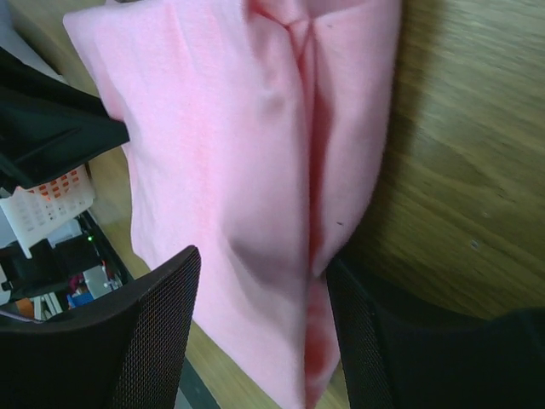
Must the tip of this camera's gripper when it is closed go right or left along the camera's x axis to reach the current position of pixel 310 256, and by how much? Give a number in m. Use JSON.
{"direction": "right", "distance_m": 0.020}

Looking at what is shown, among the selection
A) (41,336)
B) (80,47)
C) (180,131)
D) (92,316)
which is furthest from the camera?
(80,47)

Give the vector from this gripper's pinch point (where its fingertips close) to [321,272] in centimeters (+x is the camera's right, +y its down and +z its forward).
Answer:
(2.5, 0.7, -1.5)

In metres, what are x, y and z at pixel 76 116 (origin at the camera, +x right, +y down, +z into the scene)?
(-0.134, -0.061, 0.224)

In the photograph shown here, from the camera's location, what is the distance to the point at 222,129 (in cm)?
13.7

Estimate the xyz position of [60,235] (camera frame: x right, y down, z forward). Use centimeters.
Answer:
(-36.7, 5.0, 56.7)

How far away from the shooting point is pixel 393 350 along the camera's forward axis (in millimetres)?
62

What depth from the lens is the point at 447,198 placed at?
0.102 meters

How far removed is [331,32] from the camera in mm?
88

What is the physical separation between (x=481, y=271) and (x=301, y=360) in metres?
0.083

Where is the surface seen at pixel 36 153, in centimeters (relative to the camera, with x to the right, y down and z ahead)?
(-16.7, -3.7, 23.1)

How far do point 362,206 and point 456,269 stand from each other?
3.7 cm

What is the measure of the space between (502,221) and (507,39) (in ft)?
0.154

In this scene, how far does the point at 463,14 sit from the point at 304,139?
5.2cm

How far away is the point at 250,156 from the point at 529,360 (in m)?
0.105

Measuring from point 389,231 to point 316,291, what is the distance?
4.1 centimetres

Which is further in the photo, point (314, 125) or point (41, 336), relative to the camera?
point (314, 125)

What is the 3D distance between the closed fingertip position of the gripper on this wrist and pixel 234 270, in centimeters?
2.0

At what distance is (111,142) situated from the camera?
24.5 cm

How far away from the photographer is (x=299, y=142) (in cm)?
10.6

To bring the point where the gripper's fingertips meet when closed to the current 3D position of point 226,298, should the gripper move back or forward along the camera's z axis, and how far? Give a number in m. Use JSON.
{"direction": "forward", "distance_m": 0.024}

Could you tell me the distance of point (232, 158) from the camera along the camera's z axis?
0.450ft

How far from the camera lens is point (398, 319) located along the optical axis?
0.215 ft

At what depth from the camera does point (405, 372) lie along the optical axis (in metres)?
0.059

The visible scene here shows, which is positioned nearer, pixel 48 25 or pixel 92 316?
pixel 92 316

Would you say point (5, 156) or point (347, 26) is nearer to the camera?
point (347, 26)

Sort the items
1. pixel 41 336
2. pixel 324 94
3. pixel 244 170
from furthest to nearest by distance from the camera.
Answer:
1. pixel 244 170
2. pixel 324 94
3. pixel 41 336
